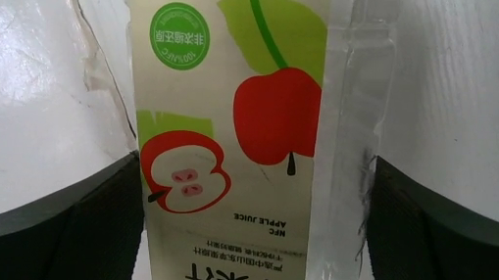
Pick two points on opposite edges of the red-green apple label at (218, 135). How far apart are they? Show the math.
Physical size ~ 5.2 cm
Edge pixels: (138, 135), (316, 135)
Size in the image = 316 - 138 = 178 px
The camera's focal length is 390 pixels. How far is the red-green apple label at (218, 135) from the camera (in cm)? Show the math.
Distance from the camera = focal length * physical size / size in the image = 390 * 5.2 / 178 = 11.4 cm
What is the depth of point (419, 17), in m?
0.152
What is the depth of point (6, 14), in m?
0.191
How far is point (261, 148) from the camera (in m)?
0.109
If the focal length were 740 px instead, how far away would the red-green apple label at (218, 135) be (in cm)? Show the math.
Distance from the camera = focal length * physical size / size in the image = 740 * 5.2 / 178 = 21.6 cm
